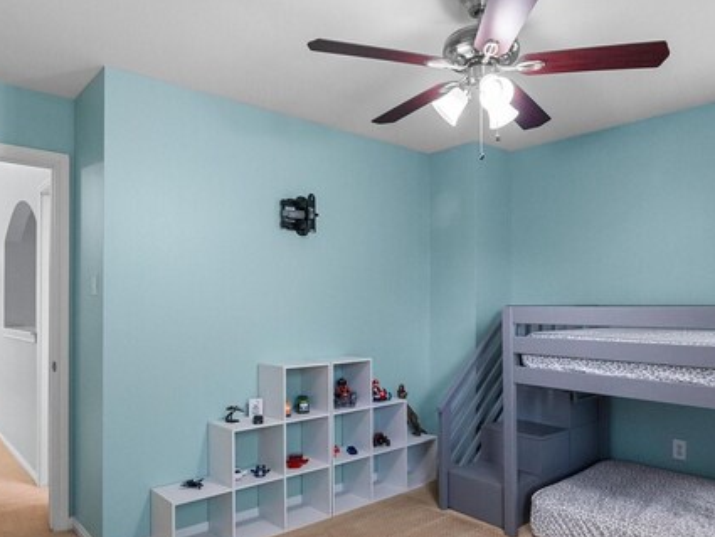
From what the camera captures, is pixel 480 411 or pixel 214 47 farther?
pixel 480 411

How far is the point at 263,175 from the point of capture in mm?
3397

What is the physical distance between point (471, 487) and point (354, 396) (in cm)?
97

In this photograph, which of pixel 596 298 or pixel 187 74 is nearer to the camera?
pixel 187 74

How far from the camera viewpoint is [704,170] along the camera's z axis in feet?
10.1

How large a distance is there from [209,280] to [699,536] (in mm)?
2733

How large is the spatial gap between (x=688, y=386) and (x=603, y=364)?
402 millimetres

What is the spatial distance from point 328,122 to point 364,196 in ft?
1.84

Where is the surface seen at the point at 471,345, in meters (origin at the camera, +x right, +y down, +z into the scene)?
(0.84, 0.56, 3.86)

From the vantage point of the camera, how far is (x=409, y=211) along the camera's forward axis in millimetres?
4154

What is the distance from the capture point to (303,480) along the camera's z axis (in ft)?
11.3

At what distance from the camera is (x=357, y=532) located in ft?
9.80

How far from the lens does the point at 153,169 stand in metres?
3.00

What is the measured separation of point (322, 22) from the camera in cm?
235

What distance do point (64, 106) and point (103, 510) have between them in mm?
2193

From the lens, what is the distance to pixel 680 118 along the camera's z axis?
3.19 metres

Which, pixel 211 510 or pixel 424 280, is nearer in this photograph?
pixel 211 510

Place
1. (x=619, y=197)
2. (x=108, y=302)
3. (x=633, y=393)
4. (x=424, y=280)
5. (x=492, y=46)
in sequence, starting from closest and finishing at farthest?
(x=492, y=46)
(x=633, y=393)
(x=108, y=302)
(x=619, y=197)
(x=424, y=280)

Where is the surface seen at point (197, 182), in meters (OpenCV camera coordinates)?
(-0.87, -0.46, 3.14)

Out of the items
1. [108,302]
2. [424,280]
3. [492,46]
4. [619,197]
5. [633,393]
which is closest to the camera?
[492,46]

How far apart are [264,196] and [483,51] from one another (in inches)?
73.6

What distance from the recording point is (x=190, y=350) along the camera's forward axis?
307 cm

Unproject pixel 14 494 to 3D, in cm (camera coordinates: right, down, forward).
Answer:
(-228, 152, 379)
